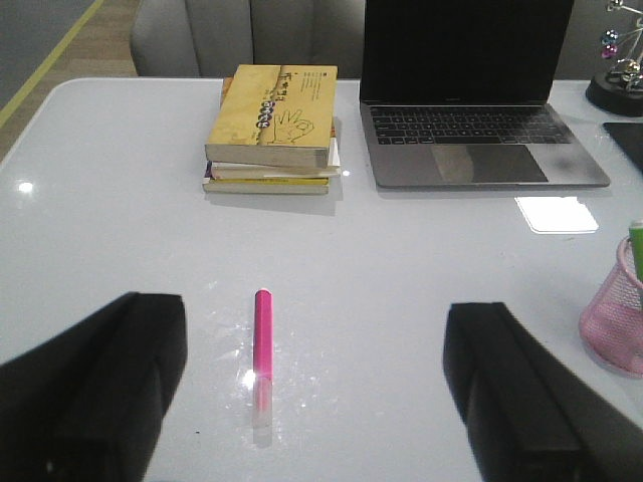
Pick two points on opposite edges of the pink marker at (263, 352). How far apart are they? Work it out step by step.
Real size ≈ 12.4 cm
Edge pixels: (263, 289), (263, 426)
Apparent size = 426 - 289 = 137 px
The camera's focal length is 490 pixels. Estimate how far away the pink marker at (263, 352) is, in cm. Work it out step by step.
Distance = focal length × real size / apparent size = 490 × 12.4 / 137 = 44.4 cm
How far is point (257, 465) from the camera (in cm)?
37.3
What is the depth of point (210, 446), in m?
0.382
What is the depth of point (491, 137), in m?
0.706
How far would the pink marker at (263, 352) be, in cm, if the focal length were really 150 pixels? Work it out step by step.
Distance = focal length × real size / apparent size = 150 × 12.4 / 137 = 13.6 cm
